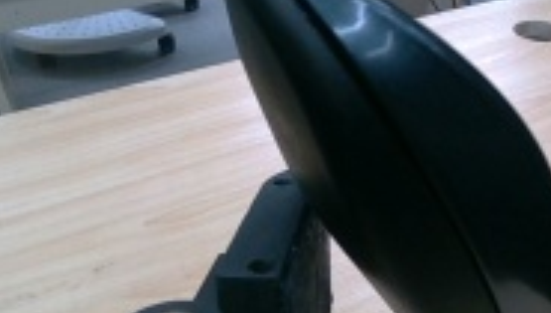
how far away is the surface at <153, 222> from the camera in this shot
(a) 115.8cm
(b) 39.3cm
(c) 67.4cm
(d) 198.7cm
b
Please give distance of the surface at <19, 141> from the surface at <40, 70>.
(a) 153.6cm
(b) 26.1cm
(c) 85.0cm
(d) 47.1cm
a
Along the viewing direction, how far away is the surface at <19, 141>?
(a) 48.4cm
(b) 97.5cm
a
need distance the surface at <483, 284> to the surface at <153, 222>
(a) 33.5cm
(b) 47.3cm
a
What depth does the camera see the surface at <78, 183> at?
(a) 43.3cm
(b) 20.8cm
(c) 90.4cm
a
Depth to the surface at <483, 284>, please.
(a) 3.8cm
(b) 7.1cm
b
